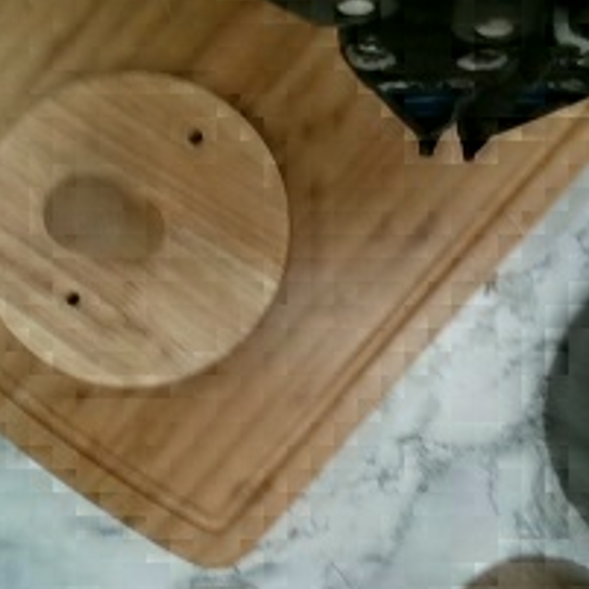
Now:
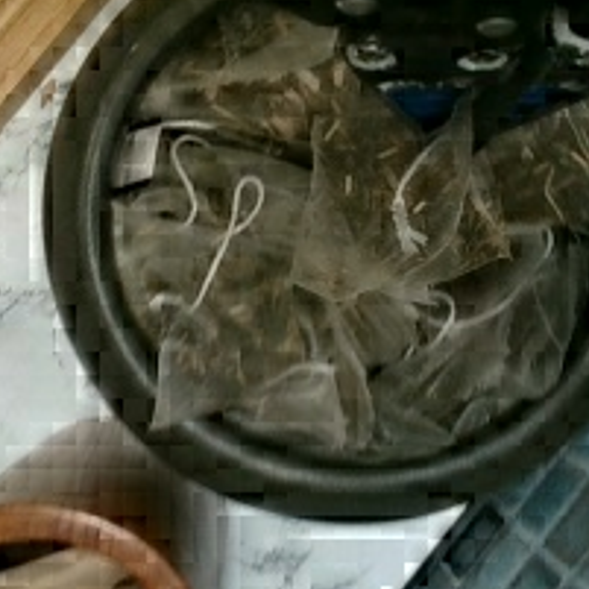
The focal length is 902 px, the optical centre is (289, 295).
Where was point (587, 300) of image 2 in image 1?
out of view
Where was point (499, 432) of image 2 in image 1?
out of view
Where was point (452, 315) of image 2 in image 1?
out of view
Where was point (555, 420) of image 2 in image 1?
out of view
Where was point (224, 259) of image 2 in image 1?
out of view
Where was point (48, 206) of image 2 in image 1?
out of view
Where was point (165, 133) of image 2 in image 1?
out of view
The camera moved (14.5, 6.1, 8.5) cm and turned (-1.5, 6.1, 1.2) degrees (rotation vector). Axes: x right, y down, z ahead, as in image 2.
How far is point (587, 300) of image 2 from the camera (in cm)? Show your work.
Match in image 1: out of view, so can't triangulate
Estimated depth ≈ 22.6 cm
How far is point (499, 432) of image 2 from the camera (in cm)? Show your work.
Match in image 1: out of view, so can't triangulate
Estimated depth ≈ 22.6 cm
